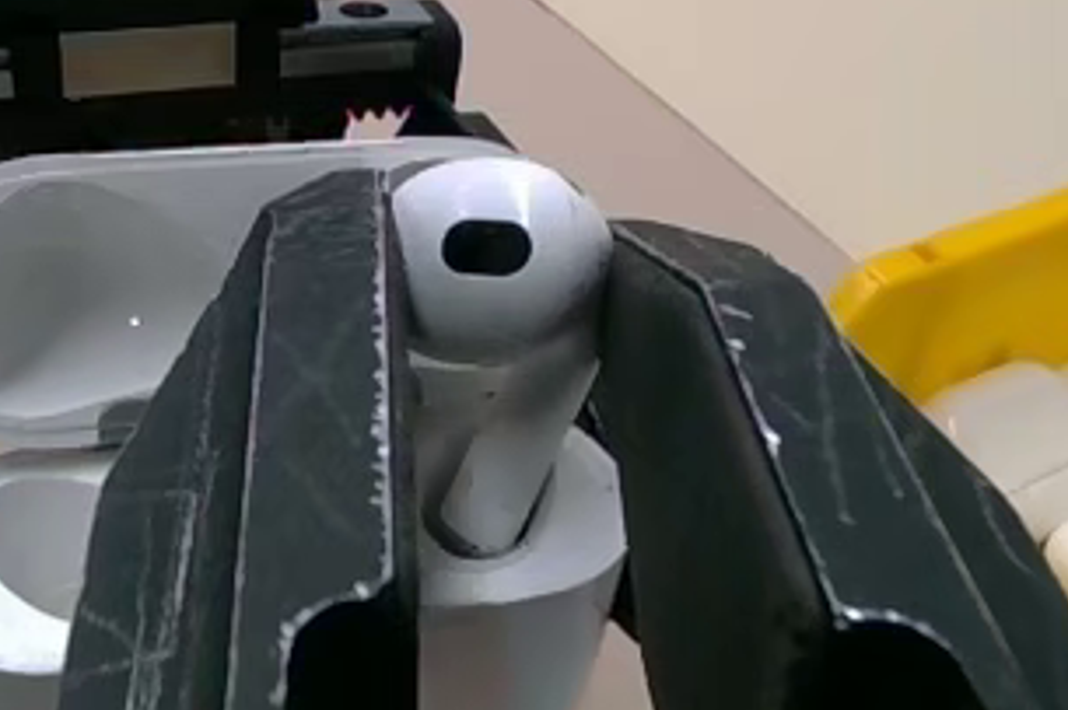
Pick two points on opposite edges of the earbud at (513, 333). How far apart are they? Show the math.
Actual size ≈ 2.6 cm
Opposite edges: (496, 160), (532, 507)
Size in pixels = sqrt((532 - 496)^2 + (507 - 160)^2) = 349 px
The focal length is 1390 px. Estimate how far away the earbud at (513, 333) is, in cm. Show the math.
Distance = focal length * actual size / size in pixels = 1390 * 2.6 / 349 = 10.4 cm
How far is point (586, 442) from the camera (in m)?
0.110
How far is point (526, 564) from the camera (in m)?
0.099
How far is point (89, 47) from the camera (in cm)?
14.4
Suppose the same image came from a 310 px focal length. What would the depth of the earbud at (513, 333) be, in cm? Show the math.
Distance = focal length * actual size / size in pixels = 310 * 2.6 / 349 = 2.3 cm
